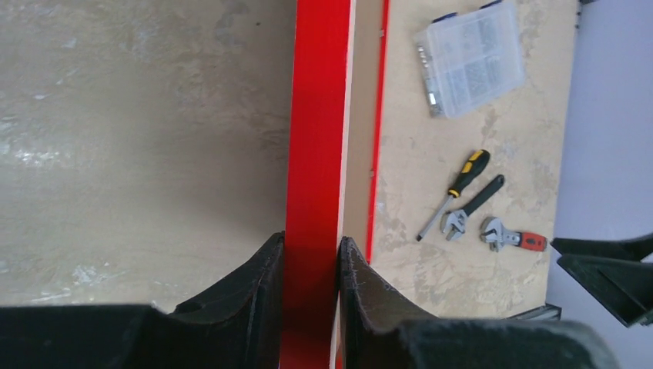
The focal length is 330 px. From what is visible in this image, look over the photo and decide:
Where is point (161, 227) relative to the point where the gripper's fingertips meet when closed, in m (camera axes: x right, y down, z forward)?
(-0.158, 0.015, 0.172)

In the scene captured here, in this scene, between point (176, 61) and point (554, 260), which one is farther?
point (554, 260)

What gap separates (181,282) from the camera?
0.34 m

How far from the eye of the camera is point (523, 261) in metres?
0.70

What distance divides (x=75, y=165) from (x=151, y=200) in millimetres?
66

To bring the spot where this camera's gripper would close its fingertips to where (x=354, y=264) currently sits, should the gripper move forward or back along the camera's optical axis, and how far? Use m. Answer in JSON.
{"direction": "back", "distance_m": 0.043}

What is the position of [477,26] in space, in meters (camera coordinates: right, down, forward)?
(0.220, -0.243, 0.494)

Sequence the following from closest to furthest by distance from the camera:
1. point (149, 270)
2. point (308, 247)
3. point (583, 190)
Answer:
point (308, 247)
point (149, 270)
point (583, 190)

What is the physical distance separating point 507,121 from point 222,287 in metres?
0.66

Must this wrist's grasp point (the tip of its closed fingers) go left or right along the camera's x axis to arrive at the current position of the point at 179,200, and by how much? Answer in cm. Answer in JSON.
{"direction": "left", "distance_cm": 14.3}

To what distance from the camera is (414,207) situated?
51.1cm

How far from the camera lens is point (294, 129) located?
122 millimetres

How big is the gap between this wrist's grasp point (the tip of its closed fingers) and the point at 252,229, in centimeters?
24.2

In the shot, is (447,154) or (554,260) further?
(554,260)

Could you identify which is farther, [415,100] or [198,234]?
[415,100]

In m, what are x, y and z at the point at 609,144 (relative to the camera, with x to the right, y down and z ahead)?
(0.620, -0.095, 0.730)

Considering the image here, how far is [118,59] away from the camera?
0.970 ft

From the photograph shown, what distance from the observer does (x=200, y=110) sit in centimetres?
33.3

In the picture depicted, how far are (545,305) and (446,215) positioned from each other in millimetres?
483

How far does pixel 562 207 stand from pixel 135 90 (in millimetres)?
910

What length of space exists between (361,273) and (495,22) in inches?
22.16

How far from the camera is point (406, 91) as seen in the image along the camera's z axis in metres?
0.48

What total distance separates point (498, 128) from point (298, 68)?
587 mm

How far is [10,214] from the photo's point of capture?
26.7cm

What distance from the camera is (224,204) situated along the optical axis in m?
0.35

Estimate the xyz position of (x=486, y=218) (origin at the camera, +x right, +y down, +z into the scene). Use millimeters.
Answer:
(287, 58, 612)

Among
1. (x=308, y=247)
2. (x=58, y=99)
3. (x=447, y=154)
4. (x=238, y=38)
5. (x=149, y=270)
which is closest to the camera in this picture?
(x=308, y=247)
